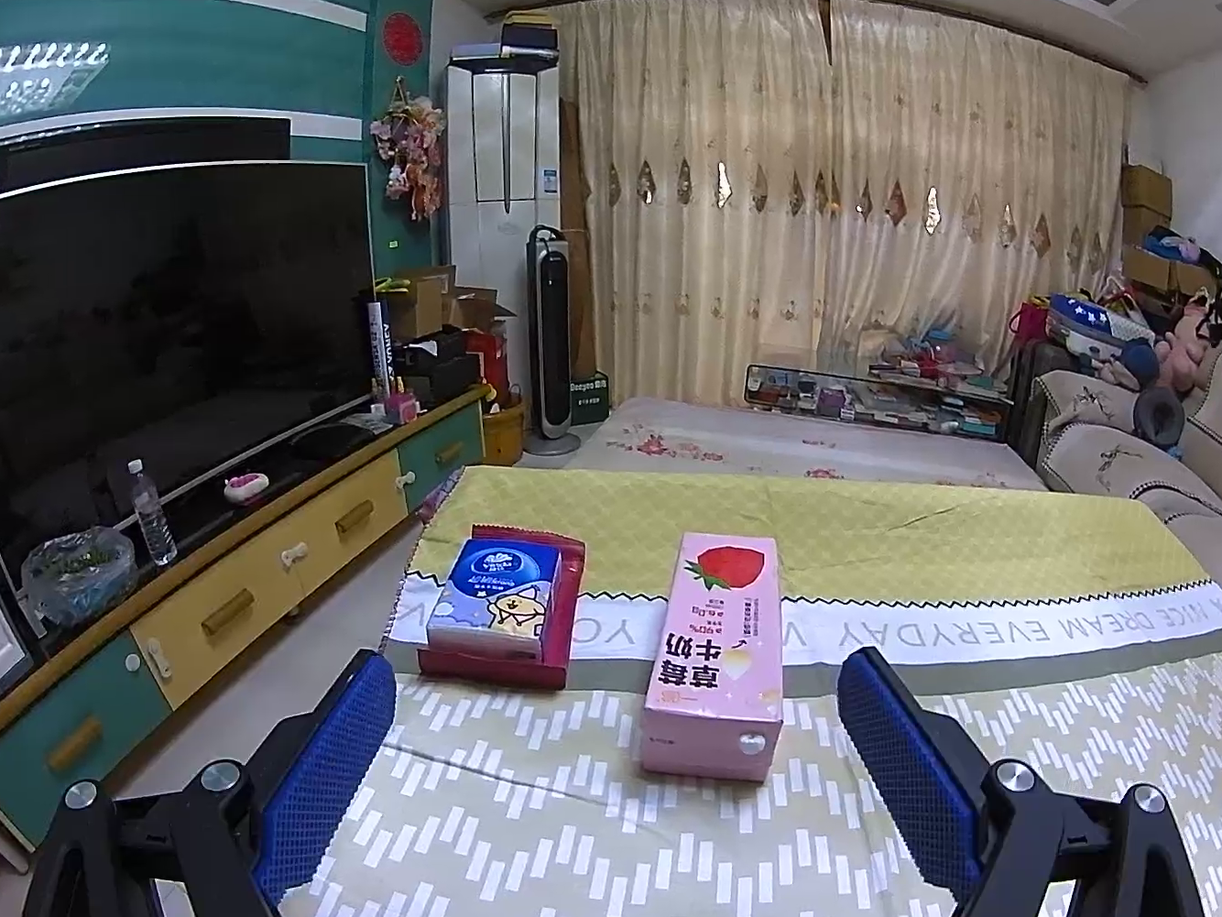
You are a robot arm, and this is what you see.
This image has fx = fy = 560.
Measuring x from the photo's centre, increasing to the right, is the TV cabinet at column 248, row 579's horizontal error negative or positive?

negative

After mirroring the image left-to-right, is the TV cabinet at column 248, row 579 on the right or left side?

right

